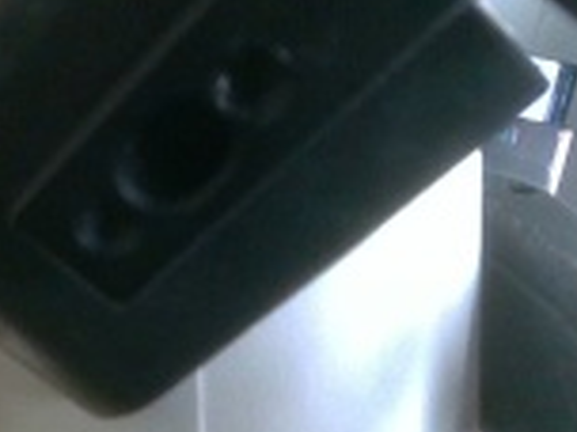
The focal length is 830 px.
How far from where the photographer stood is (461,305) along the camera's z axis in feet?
0.27

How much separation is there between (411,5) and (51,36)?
0.069ft

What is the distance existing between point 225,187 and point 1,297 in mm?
17

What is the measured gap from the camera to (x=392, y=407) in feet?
0.25

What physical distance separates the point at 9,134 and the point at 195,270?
0.01 m

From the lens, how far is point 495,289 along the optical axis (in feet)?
0.28

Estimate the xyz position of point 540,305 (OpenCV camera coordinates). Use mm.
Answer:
(21, 8, 80)

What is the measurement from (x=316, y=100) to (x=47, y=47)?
1.7 centimetres

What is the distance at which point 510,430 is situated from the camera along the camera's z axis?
0.279 feet

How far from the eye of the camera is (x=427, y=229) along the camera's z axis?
2.94 inches

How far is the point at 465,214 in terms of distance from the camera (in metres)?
0.08

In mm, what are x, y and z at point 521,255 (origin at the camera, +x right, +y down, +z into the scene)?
(21, 3, 83)

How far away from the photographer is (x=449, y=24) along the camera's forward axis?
51 mm

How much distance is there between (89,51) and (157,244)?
1.4cm

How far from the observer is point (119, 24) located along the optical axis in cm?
4.7

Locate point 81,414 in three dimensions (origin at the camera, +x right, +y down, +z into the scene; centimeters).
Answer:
(-1.7, 1.6, 6.7)

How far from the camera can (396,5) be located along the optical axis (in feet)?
0.16
